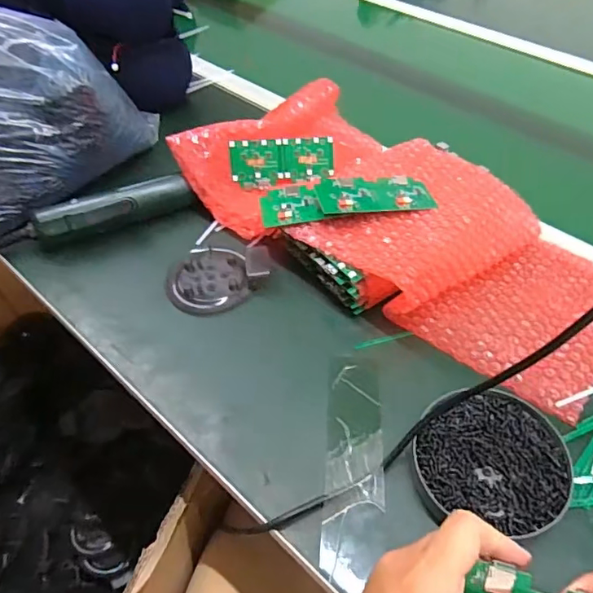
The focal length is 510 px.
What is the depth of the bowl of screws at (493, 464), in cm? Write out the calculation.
Endpoints: (412, 463), (572, 463)
Actual size ~ 12.1 cm
Size in the image = 572 - 412 = 160 px
Distance = focal length * actual size / size in the image = 510 * 12.1 / 160 = 38.6 cm
